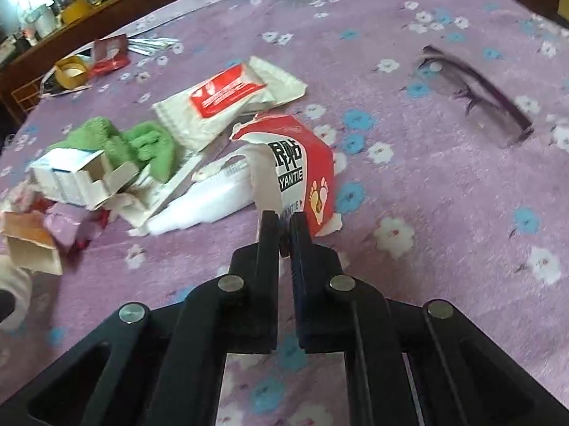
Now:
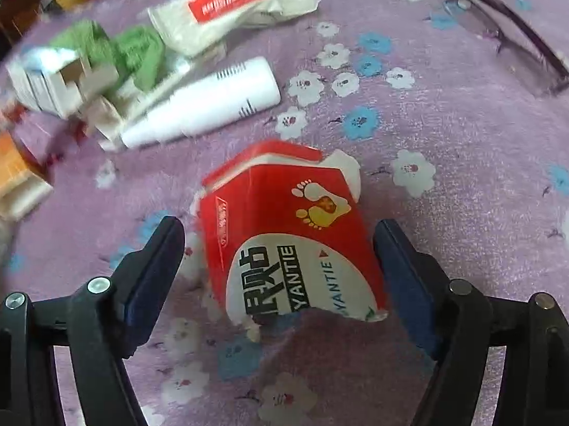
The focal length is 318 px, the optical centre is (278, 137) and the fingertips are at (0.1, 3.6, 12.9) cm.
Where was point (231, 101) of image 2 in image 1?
[240, 191]
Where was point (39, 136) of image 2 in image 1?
[67, 226]
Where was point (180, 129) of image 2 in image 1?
[199, 216]
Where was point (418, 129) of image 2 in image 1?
[397, 198]
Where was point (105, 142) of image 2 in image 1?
[131, 229]
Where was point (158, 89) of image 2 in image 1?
[173, 180]
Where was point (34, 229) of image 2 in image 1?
[71, 306]
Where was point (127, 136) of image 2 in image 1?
[152, 224]
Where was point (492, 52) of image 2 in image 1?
[462, 112]
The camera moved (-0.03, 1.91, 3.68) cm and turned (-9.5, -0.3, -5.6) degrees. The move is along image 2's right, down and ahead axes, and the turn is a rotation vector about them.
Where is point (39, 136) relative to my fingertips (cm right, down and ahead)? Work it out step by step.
In image 1: (67, 226)
Lens distortion: too large to triangulate
Depth: about 18.6 cm
Right of the camera: about -17.7 cm
Down from the camera: about -0.1 cm
Offset = (right, down, depth) - fingertips = (-17.7, -0.1, 18.6) - (0.1, 3.6, 12.9) = (-17.8, -3.7, 5.7) cm
Between the fingers? no
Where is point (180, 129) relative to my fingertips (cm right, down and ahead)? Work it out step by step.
In image 1: (199, 216)
Lens distortion: too large to triangulate
Depth: about 18.2 cm
Right of the camera: about -5.8 cm
Down from the camera: about -0.5 cm
Offset = (right, down, depth) - fingertips = (-5.8, -0.5, 18.2) - (0.1, 3.6, 12.9) = (-5.9, -4.1, 5.3) cm
Between the fingers? no
